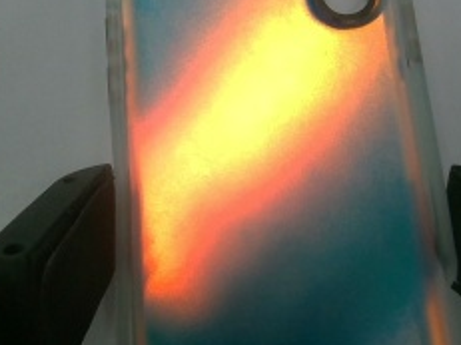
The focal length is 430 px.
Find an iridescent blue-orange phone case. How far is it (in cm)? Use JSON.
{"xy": [274, 194], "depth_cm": 8.8}
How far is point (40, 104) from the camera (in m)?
0.11
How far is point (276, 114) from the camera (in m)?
0.09
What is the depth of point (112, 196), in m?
0.09
